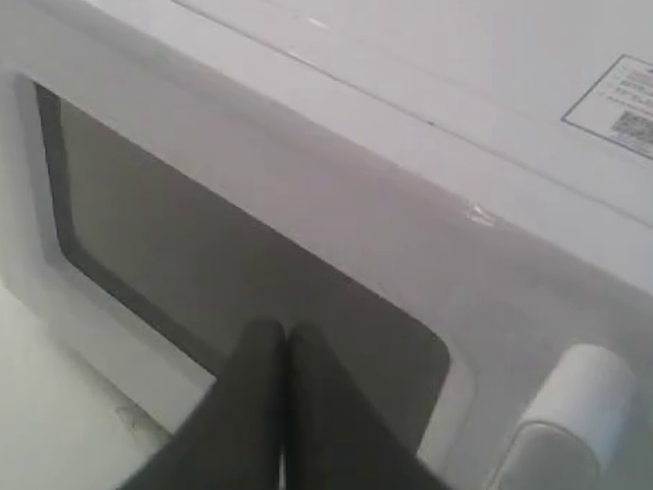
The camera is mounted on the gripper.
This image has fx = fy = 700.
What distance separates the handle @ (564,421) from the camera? around 172 millimeters
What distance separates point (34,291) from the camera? around 425 millimeters
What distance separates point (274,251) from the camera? around 280 millimeters
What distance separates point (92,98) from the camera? around 275 millimeters
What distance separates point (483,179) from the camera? around 199 millimeters
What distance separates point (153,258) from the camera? around 347 millimeters
